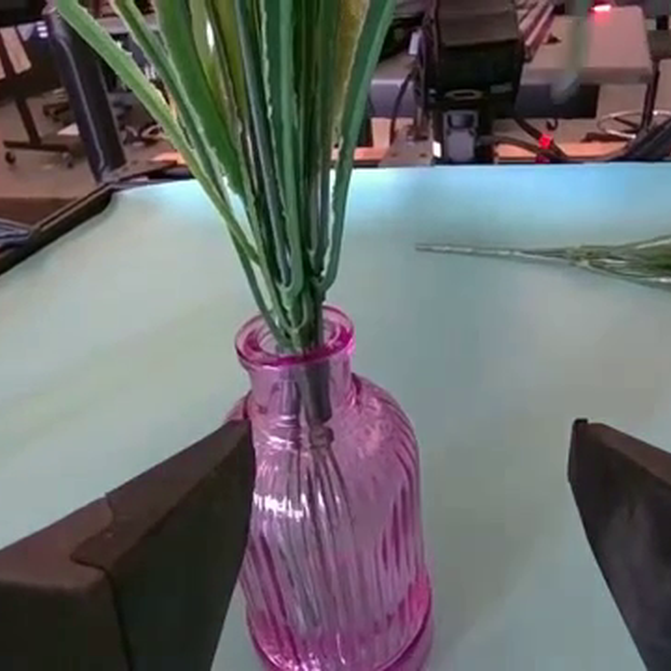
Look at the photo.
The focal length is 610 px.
The gripper should point straight at the vase @ column 328, row 504. How far must it move in each in-plane direction? A rough figure will do.
left: 2 centimetres, down: 4 centimetres
How far does the hand have to reach forward to get level with the vase @ column 328, row 504? A rough figure will do.
3 centimetres
